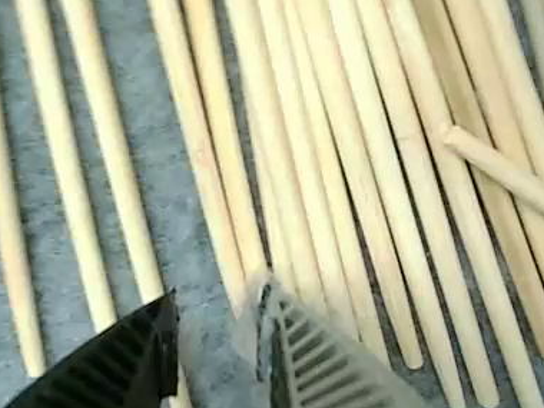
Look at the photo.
dist the spot at (269, 15) to the spot at (95, 358)? Give it in centimetres. Digits only.
Answer:
7.4
How far is the spot at (491, 335) to the spot at (337, 69)? Give it in centimetres. Digits only.
Answer:
8.1
camera to the spot at (120, 57) distance pls
Give it in centimetres. Digits only.
Answer:
13.2
Quick one: depth of the spot at (491, 335)? Give it in centimetres. Digits only.
Answer:
16.8
Distance of the spot at (120, 57) relative to the spot at (36, 73)? Give it in centimetres. Digits only.
Answer:
1.8
What's the z-distance of the spot at (36, 73) from the camera? Give it in centimetres. Digits only.
Answer:
13.0
is the spot at (450, 224) closer than 33cm to the camera
Answer:
yes
